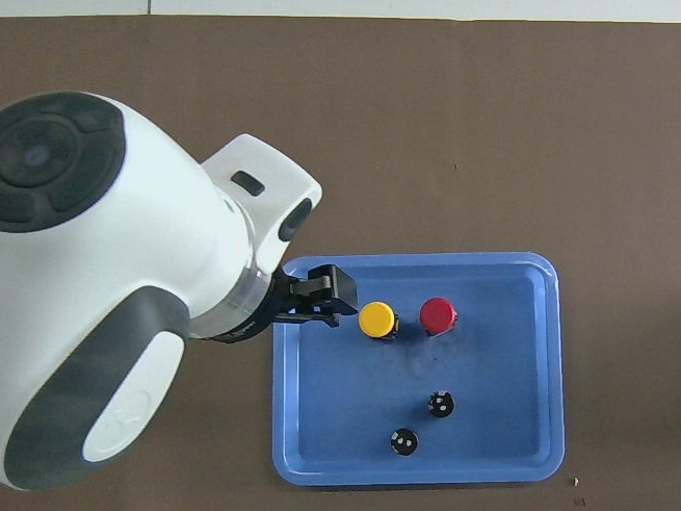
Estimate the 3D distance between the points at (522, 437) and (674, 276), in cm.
26.8
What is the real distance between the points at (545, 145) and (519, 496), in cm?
42.8
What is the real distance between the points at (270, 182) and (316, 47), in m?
0.53
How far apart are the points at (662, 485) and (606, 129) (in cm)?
43.7
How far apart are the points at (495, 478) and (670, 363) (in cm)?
25.0
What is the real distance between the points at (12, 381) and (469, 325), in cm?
59.4
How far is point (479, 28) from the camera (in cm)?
89.4
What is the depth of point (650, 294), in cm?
85.5
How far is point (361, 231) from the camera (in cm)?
87.4
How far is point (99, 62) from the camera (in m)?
0.89
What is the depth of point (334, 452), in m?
0.84
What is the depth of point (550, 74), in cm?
88.8
